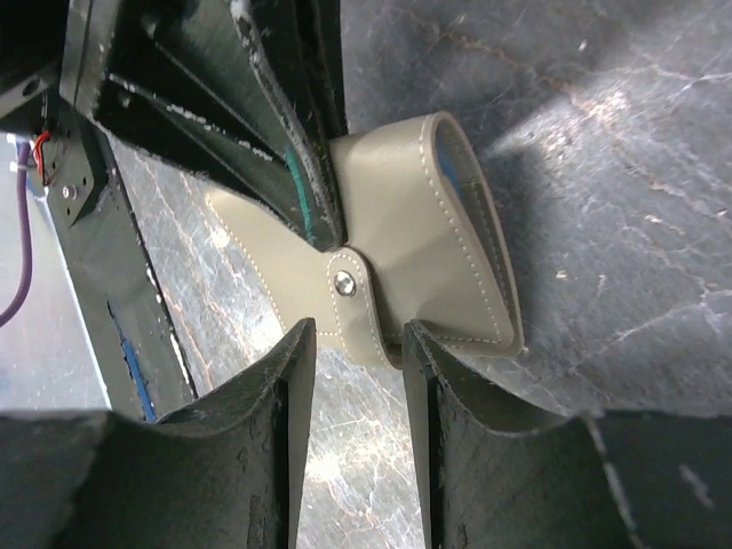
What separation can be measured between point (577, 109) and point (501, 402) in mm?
88

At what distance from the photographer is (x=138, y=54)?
0.352 ft

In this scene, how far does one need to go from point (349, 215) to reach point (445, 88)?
5.4 cm

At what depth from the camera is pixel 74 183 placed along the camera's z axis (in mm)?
319

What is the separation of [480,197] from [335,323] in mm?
70

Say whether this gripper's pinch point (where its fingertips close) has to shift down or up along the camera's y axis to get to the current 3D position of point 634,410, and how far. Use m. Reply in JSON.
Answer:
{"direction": "down", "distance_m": 0.019}

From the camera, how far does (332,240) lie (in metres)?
0.144

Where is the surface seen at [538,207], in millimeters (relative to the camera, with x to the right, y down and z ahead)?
(52, -20, 133)

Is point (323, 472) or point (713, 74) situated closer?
point (713, 74)

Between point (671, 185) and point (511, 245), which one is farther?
point (511, 245)

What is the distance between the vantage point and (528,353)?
0.140 meters

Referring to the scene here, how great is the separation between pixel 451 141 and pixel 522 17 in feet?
0.162

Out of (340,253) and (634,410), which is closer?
(634,410)

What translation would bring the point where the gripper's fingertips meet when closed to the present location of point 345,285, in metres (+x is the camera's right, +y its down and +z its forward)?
(-0.004, -0.015, 0.000)

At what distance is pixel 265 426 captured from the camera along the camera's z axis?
7.3 centimetres

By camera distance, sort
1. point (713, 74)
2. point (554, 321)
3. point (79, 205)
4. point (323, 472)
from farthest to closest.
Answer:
point (79, 205) > point (323, 472) > point (554, 321) > point (713, 74)

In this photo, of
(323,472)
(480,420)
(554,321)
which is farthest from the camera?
(323,472)

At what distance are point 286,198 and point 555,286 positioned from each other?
0.085 metres

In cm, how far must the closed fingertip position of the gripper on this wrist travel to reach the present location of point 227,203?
6.7

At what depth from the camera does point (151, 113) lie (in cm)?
12.6

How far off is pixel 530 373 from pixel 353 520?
111 millimetres

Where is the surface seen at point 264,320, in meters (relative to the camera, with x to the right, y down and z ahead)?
(-0.048, 0.022, 0.219)

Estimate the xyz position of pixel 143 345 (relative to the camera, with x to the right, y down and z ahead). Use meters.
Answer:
(-0.148, 0.047, 0.300)

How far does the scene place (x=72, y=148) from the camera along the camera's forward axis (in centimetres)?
31.3

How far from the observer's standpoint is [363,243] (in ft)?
0.461

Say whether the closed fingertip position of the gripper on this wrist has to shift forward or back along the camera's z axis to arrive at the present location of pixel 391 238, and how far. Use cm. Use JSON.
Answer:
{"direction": "back", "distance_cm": 1.9}

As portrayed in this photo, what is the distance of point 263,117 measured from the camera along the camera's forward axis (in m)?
0.114
